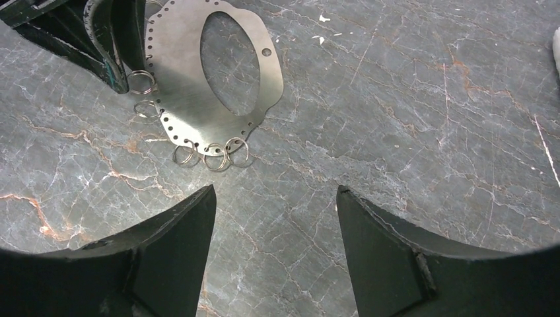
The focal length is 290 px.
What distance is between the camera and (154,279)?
77 mm

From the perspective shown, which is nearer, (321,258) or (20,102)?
(321,258)

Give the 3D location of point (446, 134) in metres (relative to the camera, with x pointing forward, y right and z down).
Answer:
(0.246, 0.145, -0.022)

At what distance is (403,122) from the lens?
249 millimetres

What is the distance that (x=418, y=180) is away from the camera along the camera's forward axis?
0.24 metres

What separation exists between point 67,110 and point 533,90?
42.2 cm

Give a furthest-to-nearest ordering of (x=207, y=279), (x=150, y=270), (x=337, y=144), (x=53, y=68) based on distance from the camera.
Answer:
(x=53, y=68)
(x=337, y=144)
(x=207, y=279)
(x=150, y=270)

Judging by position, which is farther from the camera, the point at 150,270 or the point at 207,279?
the point at 207,279

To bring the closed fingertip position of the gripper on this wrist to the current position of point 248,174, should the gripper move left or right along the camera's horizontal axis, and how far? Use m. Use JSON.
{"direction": "left", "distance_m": 0.023}

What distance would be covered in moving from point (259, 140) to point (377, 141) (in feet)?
0.33

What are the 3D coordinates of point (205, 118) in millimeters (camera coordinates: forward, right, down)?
(251, -65, -36)

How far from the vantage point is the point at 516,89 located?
0.26 metres

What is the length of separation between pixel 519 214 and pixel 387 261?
0.719 ft

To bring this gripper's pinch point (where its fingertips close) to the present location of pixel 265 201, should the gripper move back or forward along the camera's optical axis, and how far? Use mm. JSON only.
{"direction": "forward", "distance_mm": 82}

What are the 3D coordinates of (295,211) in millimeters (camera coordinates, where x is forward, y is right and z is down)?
(229, 14, 42)

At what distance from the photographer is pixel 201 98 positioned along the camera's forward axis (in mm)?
256

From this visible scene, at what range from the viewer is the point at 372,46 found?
270mm

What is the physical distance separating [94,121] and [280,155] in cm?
16.8

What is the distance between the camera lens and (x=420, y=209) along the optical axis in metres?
0.23

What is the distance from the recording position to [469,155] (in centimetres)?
24.1

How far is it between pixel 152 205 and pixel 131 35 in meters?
0.14

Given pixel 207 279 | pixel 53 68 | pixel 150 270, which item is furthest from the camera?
pixel 53 68

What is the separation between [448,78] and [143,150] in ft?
0.92

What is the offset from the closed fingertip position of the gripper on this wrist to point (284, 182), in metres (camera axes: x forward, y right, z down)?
(0.086, 0.007, 0.002)

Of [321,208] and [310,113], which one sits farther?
[310,113]

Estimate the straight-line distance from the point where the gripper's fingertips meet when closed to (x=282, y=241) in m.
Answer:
0.09

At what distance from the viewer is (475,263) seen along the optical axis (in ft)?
0.15
